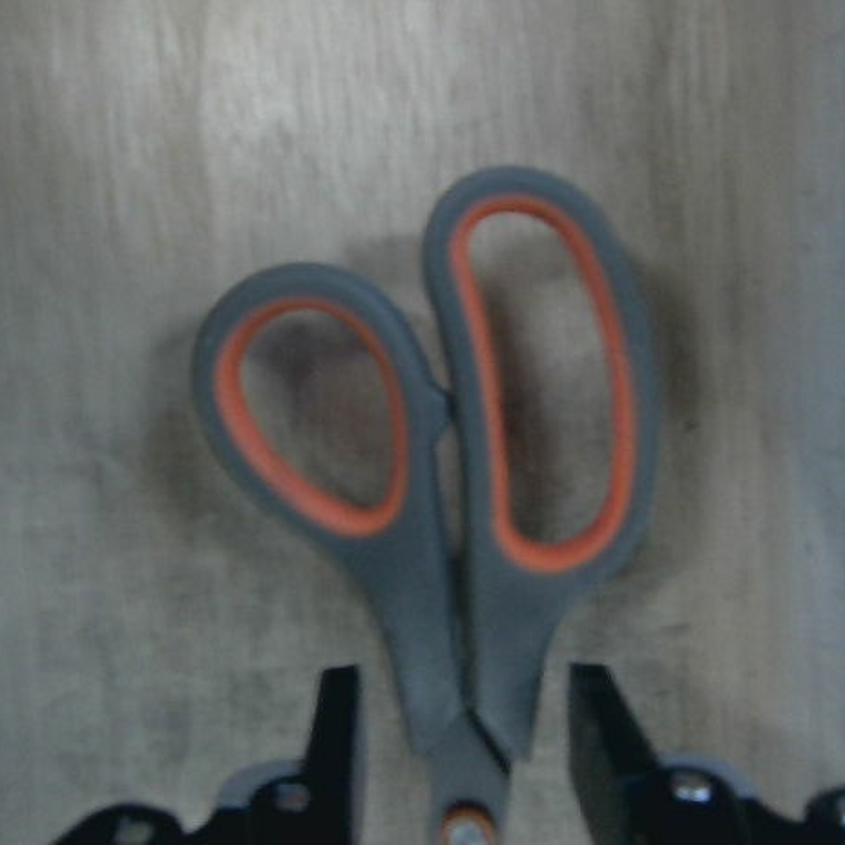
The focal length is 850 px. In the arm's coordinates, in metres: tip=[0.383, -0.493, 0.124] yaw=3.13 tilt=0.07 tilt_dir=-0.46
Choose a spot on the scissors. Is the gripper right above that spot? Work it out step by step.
Scissors: at (468, 643)
Where the gripper would land: (464, 715)
Error right in the picture: about 0.001 m
Error up in the picture: about 0.015 m
Picture right, in the arm's axes = (cos(yaw), sin(yaw)) = (cos(3.13), sin(3.13)) = (-1.000, 0.012)
Picture up, in the arm's axes = (-sin(yaw), cos(yaw)) = (-0.012, -1.000)
Move = error right * picture right + error up * picture up = 0.001 * (-1.000, 0.012) + 0.015 * (-0.012, -1.000) = (-0.001, -0.015) m
Goal = tip + move = (0.383, -0.493) + (-0.001, -0.015) = (0.382, -0.508) m
Distance to move = sqrt((-0.001)^2 + (-0.015)^2) = 0.015 m
Lined up (within 0.02 m)? 0.015 < 0.02, so yes
